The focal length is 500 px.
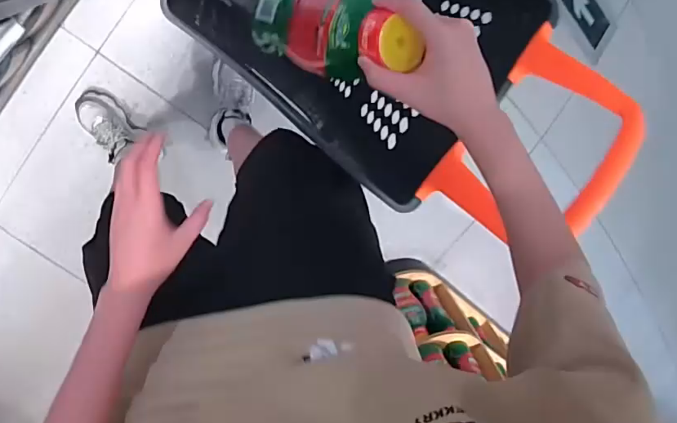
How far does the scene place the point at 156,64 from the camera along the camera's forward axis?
1.14 m

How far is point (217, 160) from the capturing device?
1.21 metres

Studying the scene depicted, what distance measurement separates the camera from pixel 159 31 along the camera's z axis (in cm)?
111.0

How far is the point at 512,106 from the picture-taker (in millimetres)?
1517

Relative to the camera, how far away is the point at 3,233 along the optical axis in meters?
1.25

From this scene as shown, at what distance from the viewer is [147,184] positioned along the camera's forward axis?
417 millimetres
